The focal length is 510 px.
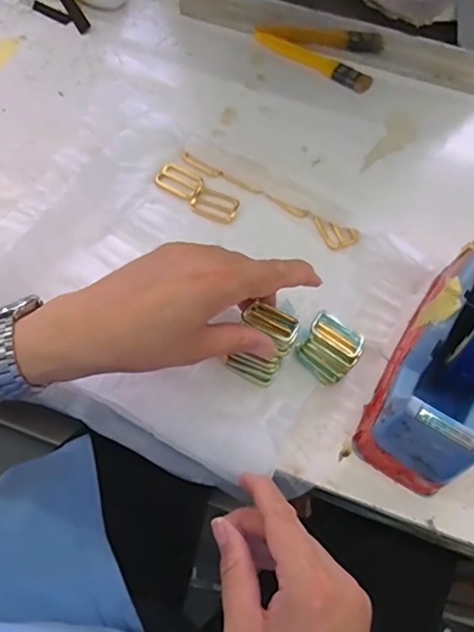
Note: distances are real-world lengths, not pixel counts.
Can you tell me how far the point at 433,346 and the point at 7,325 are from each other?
294mm

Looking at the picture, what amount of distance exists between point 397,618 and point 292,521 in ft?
0.854

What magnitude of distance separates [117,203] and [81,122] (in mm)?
101

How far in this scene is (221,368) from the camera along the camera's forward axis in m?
0.422

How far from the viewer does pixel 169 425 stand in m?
0.386

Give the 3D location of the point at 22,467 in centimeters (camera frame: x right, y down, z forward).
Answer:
(-21.8, 15.5, 51.7)

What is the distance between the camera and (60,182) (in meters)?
0.491

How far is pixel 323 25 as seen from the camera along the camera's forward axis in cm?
58.3

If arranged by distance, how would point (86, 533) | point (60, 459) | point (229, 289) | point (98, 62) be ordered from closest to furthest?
point (229, 289) < point (86, 533) < point (60, 459) < point (98, 62)

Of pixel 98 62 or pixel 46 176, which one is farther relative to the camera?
pixel 98 62

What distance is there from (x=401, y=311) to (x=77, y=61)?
44.8cm

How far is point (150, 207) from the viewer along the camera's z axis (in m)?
0.495

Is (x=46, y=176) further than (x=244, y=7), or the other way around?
(x=244, y=7)

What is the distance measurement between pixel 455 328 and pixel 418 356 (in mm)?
33

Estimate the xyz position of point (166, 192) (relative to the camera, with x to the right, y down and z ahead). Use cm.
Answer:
(-7.0, -12.2, 50.2)

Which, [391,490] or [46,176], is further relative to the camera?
[46,176]

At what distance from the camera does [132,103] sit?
1.719 feet

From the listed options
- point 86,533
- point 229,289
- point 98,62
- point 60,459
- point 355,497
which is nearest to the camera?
point 229,289

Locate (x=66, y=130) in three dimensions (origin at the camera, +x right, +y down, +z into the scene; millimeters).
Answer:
(-173, -188, 515)

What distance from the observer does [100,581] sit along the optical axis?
16.70 inches

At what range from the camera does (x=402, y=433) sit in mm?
345

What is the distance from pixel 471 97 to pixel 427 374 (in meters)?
0.377

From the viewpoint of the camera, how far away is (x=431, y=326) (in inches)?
14.64
